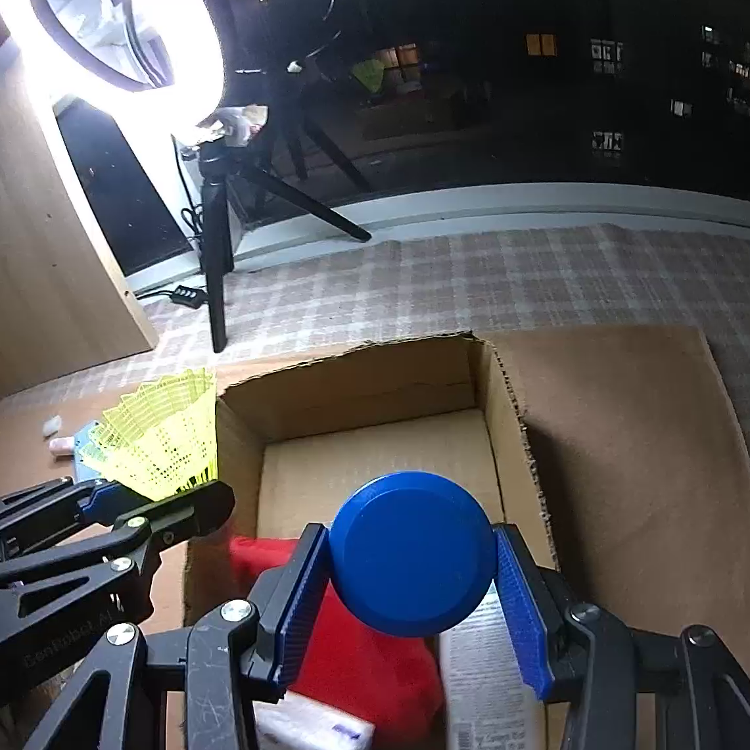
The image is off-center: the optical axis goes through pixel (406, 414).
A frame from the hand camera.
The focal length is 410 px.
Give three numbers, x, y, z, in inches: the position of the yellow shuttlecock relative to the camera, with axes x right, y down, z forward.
-4.0, 0.2, 5.6
